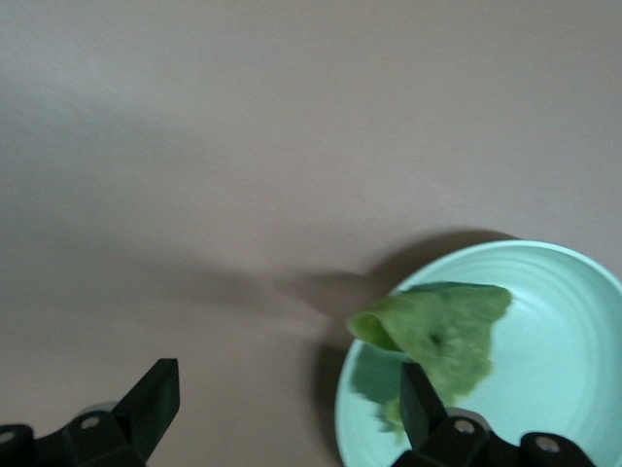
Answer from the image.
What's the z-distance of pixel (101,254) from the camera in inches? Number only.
8.2
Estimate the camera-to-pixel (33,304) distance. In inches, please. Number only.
8.2
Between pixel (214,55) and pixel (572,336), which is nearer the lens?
pixel (214,55)
